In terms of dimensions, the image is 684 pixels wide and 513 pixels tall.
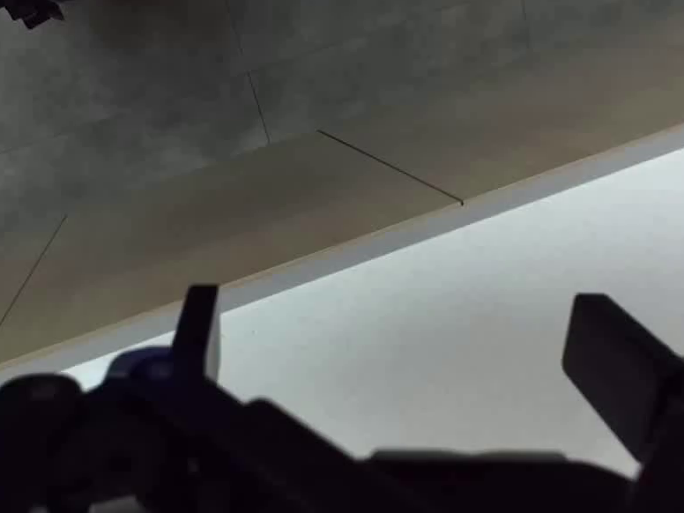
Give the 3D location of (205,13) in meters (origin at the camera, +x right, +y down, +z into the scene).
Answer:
(-0.260, -0.463, 1.202)

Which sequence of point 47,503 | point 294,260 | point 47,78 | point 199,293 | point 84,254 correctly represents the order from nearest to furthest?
point 47,503 → point 199,293 → point 294,260 → point 84,254 → point 47,78

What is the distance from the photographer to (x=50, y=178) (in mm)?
1236

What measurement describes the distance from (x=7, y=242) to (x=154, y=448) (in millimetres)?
1154

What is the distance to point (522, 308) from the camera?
1.861ft

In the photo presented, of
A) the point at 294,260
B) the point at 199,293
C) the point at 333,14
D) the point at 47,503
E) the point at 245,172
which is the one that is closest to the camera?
the point at 47,503

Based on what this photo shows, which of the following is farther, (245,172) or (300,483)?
(245,172)

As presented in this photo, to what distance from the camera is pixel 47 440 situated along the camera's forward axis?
0.302 feet

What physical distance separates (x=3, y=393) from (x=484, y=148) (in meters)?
0.687

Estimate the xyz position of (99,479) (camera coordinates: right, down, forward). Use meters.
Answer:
(-0.043, 0.039, 0.110)

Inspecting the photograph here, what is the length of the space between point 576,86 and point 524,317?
45.6 cm

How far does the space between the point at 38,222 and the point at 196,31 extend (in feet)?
1.604

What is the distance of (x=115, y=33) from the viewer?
117.5 cm

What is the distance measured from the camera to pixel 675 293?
602 mm

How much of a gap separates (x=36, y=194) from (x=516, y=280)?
3.379 ft

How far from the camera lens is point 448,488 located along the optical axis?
9.3cm

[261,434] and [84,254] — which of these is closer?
[261,434]

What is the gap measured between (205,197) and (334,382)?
1.663 feet

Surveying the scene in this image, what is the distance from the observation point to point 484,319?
561 mm

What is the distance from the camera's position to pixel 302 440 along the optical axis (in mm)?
91

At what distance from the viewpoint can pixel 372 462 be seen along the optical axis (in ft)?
0.330

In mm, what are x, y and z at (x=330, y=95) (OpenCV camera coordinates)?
(-24, -326, 1306)

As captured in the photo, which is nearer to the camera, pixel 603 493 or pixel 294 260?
pixel 603 493
